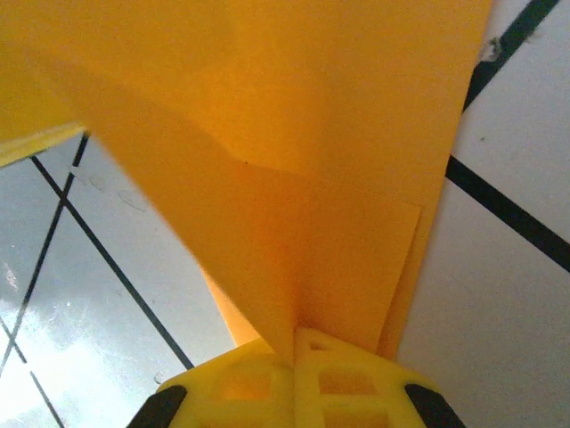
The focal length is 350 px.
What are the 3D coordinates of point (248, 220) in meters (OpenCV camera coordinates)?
(-0.010, 0.001, 0.096)

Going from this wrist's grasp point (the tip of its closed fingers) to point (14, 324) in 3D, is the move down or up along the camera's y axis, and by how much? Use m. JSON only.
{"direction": "down", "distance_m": 0.022}

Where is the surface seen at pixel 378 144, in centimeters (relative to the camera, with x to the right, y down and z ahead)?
(2.1, -1.6, 7.7)

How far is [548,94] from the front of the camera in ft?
0.207

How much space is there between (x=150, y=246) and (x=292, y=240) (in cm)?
5.8

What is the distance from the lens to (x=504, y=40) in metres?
0.065

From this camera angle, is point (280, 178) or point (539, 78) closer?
point (539, 78)

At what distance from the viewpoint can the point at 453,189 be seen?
7.3cm

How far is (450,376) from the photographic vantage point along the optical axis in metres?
0.078

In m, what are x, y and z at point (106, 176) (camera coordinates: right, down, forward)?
(-0.066, -0.015, 0.130)

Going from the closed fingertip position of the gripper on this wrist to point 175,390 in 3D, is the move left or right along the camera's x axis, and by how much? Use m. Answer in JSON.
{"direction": "left", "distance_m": 0.022}

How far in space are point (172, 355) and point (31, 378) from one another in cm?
11.5

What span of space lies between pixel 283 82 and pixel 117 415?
148 mm

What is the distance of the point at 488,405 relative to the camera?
0.074m

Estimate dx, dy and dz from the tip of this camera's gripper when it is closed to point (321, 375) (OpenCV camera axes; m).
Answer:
(0.005, -0.003, -0.023)

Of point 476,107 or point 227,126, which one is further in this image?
point 227,126

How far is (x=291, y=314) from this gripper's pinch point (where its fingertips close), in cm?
0.9

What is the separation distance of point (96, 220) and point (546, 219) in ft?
0.465

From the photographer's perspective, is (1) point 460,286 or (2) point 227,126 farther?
(2) point 227,126

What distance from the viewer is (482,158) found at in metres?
0.069

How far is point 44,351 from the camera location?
17.1 centimetres

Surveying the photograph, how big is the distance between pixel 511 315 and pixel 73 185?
0.153 metres

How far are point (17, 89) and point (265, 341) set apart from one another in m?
0.067

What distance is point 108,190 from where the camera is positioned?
5.14 inches

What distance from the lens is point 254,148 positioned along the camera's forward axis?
93 millimetres
